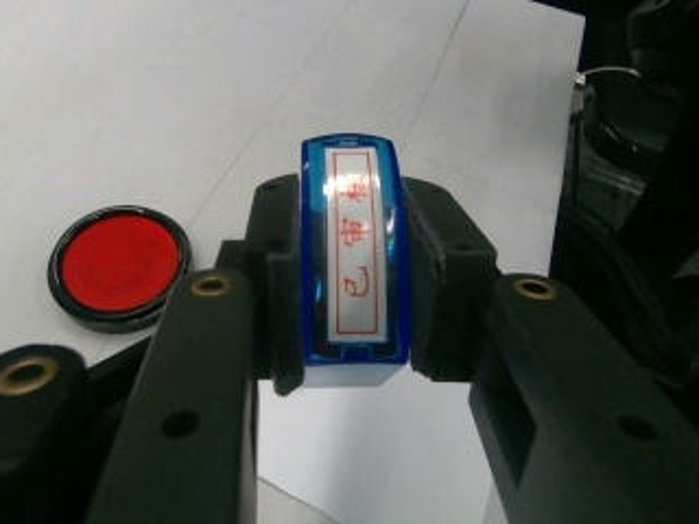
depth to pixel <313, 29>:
377 mm
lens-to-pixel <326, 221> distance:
102 mm
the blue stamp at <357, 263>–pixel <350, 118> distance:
248 mm
